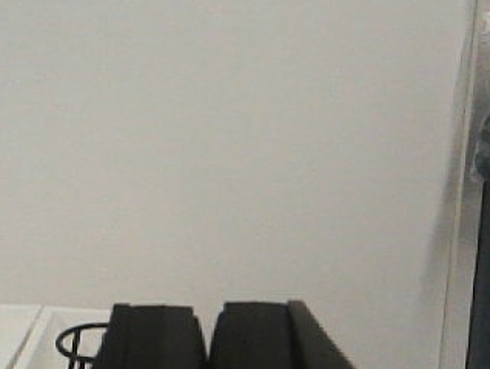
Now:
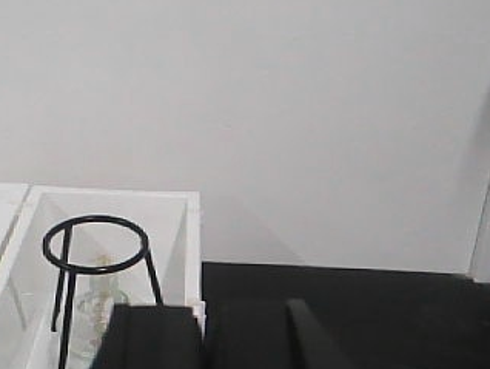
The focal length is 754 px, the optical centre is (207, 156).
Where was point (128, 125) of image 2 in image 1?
[129, 259]
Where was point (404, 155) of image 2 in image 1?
[368, 285]
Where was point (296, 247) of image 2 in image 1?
out of view
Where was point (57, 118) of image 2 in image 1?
[68, 252]
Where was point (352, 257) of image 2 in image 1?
out of view
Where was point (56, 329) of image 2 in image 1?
out of view
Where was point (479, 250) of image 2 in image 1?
out of view
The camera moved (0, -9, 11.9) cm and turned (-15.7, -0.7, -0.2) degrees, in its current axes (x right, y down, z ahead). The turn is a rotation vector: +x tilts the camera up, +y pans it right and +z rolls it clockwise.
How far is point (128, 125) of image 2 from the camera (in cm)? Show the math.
Same point in image 1: (129, 259)
Lens distortion: small
Corrected for the turn = (129, 259) rotated by (15.7, 0.7, 0.2) degrees = (138, 51)
Parallax in y = 51 - 125 = -74 px
Pixels from centre = 51 - 156 = -105 px
Depth = (focal length * move down - pixels from centre * move ahead) / parallax = (754 * (-9) - (-105) * 11.9) / (-74) = (-6786 - (-1249.5)) / (-74) = -5536.5 / (-74) = 74.8 cm
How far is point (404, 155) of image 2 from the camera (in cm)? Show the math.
Same point in image 1: (368, 285)
Lens distortion: small
Corrected for the turn = (368, 285) rotated by (15.7, 0.7, 0.2) degrees = (376, 78)
Parallax in y = 78 - 155 = -77 px
Pixels from centre = 78 - 156 = -78 px
Depth = (focal length * move down - pixels from centre * move ahead) / parallax = (754 * (-9) - (-78) * 11.9) / (-77) = (-6786 - (-928.2)) / (-77) = -5857.8 / (-77) = 76.1 cm
